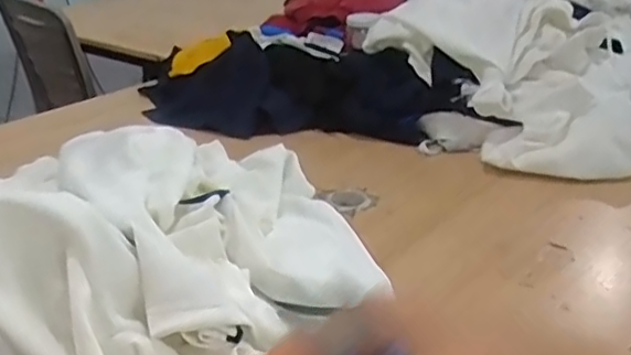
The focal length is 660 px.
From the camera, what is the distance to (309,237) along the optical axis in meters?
0.857

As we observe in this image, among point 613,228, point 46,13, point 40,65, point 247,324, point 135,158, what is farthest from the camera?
point 40,65

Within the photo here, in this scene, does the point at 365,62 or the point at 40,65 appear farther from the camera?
the point at 40,65

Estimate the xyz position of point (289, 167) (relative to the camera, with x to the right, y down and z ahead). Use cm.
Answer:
(-3.7, -1.5, 93.3)

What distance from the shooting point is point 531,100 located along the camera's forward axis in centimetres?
111.6

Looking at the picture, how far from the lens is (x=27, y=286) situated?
552mm

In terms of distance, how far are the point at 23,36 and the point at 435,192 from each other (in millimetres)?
1386

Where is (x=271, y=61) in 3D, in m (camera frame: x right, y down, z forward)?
(-0.088, -0.234, 1.328)

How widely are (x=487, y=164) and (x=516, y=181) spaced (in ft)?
0.183

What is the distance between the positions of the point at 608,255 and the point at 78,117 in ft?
3.260

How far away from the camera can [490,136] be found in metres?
1.093

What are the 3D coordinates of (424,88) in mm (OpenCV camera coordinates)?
(191, -156, 1159)

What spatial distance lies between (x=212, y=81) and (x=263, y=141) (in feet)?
0.864

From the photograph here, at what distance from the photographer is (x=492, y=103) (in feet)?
3.538

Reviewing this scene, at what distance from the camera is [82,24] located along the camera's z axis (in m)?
2.139

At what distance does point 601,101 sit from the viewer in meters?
1.048

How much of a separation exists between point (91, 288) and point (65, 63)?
1413 millimetres

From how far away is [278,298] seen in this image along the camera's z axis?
69.9cm

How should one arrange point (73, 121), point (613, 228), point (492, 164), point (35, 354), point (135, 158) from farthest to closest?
point (73, 121), point (492, 164), point (613, 228), point (135, 158), point (35, 354)

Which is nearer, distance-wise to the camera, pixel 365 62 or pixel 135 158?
pixel 135 158

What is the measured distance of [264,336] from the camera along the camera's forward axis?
23.89 inches

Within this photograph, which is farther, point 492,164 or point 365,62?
point 365,62

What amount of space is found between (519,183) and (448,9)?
14.50 inches
